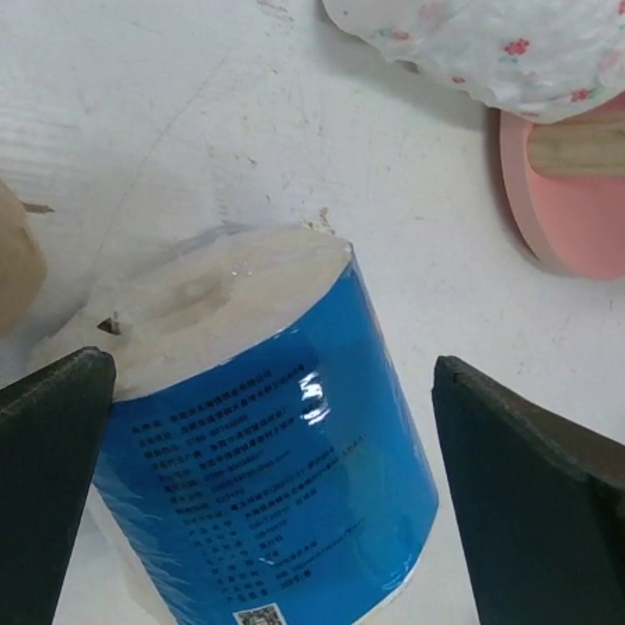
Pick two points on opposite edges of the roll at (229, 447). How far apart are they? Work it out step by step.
Physical span ≈ 9.3 cm
Endpoints: (102, 493), (400, 388)
Apparent span = √((400 - 102)² + (493 - 388)²) = 316 px
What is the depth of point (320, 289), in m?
0.162
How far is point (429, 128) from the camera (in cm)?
30.8
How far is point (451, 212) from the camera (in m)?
0.325
